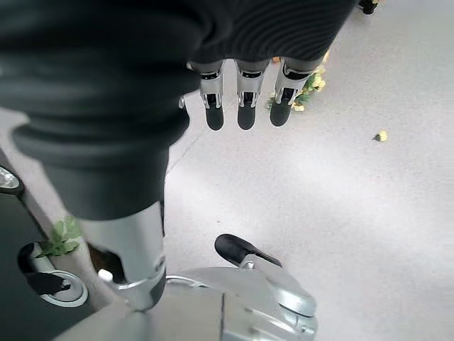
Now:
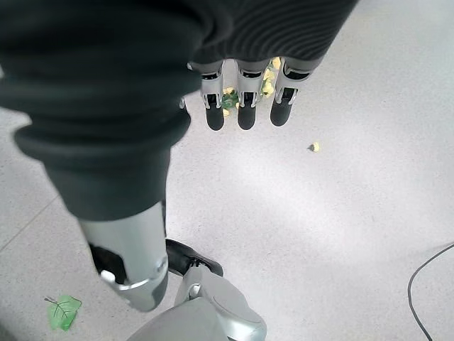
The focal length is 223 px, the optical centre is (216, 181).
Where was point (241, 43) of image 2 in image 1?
on the gripper
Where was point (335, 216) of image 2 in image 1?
[414, 212]
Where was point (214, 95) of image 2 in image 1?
on the gripper
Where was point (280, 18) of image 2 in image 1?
on the gripper
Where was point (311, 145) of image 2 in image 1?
[377, 134]
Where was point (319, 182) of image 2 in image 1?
[390, 174]
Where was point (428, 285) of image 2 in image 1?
out of view
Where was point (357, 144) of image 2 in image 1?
[438, 128]
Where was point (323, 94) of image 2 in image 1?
[388, 78]
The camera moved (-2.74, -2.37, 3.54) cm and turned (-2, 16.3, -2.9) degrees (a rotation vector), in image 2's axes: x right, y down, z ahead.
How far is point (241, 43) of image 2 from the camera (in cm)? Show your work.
Match in image 1: it moves with the camera, so can't triangulate
Depth ≈ 8.0 cm
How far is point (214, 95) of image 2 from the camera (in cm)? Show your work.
Match in image 1: it moves with the camera, so can't triangulate
Depth ≈ 15.8 cm
